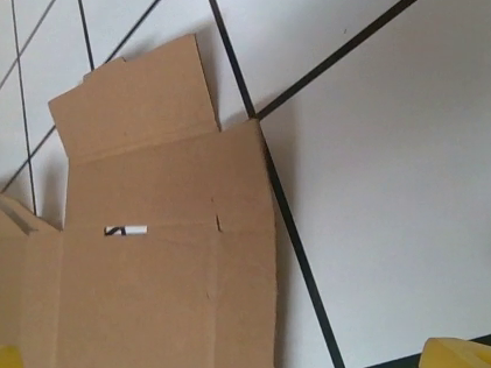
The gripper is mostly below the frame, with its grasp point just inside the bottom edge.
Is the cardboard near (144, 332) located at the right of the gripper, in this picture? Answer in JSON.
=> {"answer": false}
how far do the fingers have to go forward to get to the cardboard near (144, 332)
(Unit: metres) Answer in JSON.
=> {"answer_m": 0.100}
